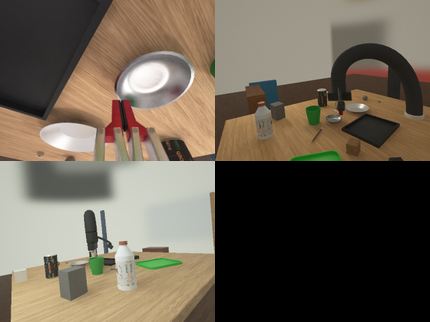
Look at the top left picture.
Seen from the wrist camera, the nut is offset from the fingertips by 23.7 centimeters left.
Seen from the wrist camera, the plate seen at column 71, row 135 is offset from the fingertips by 10.5 centimeters left.
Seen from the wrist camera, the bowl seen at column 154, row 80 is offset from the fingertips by 5.1 centimeters right.
